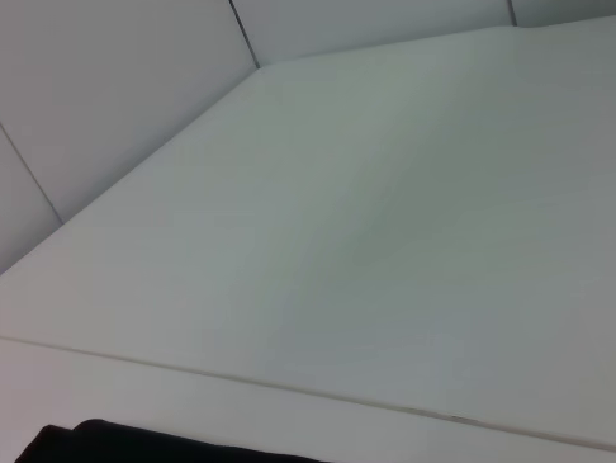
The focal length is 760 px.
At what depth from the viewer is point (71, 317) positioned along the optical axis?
0.713 metres

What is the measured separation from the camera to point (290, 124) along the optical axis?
2.971 ft

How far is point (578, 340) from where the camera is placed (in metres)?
0.439

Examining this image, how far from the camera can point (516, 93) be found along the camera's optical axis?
29.30 inches

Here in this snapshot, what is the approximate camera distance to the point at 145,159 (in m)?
1.026

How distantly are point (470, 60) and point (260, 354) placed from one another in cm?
47.8

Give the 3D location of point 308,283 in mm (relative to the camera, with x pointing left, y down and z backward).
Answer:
(-1, 40, -599)

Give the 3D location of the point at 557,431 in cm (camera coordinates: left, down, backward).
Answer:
(-12.7, 10.2, -39.2)

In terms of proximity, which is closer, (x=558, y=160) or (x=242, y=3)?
(x=558, y=160)

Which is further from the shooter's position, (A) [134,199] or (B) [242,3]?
(B) [242,3]

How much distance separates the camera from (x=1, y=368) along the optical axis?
687 mm

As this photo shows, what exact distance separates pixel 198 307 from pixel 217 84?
0.544 meters

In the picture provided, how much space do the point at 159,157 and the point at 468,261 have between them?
0.549m

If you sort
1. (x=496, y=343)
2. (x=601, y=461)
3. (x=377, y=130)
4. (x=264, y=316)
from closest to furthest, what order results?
(x=601, y=461)
(x=496, y=343)
(x=264, y=316)
(x=377, y=130)

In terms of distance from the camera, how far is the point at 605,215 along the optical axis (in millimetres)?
527

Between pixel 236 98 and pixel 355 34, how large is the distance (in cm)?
18.8

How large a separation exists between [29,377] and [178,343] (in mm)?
142

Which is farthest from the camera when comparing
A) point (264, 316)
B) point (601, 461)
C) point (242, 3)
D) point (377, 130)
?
point (242, 3)

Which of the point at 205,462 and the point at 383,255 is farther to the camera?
the point at 383,255

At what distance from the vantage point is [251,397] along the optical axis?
1.676 feet

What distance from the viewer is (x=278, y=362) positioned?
0.531 metres

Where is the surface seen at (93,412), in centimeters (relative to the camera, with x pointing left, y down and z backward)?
(15.4, 13.0, -56.8)

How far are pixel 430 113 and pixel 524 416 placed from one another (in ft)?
1.426
